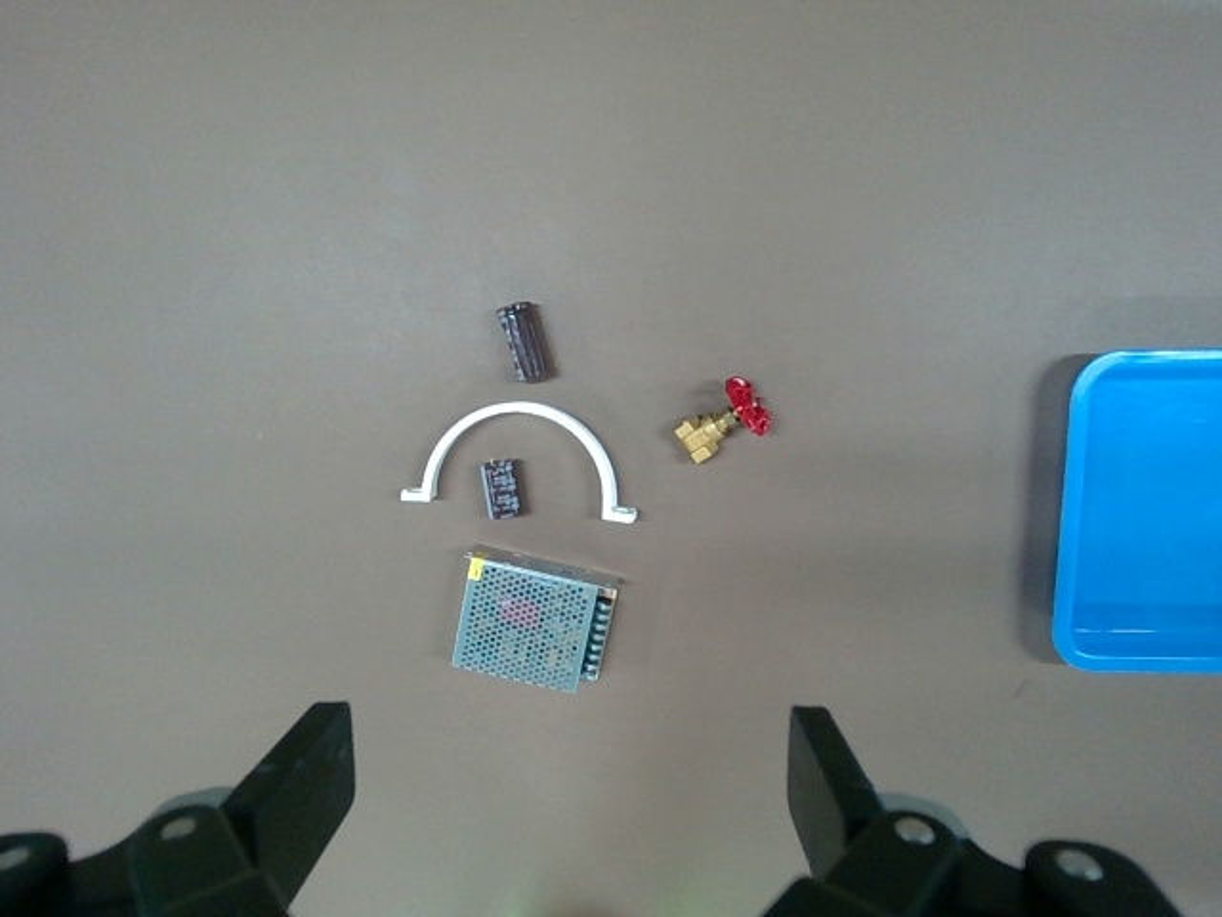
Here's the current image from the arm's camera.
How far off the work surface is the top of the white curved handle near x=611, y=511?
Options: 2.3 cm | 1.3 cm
2.3 cm
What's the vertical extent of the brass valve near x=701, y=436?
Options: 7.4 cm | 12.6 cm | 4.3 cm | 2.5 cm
4.3 cm
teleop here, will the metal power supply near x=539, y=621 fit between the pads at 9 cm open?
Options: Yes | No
No
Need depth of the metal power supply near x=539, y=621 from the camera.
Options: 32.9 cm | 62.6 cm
62.6 cm
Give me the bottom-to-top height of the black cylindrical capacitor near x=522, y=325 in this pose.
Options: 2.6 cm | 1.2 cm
2.6 cm
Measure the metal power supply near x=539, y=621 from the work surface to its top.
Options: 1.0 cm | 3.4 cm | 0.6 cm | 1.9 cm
3.4 cm
